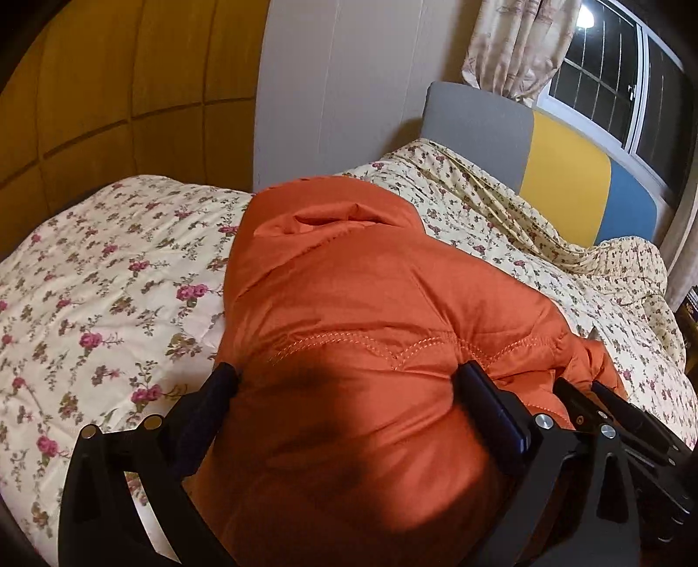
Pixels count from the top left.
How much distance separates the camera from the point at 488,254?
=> Around 48.8 cm.
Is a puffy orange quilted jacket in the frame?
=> Yes.
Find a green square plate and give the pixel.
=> I can't find the green square plate in this picture.
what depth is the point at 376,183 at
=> Around 55.6 cm.
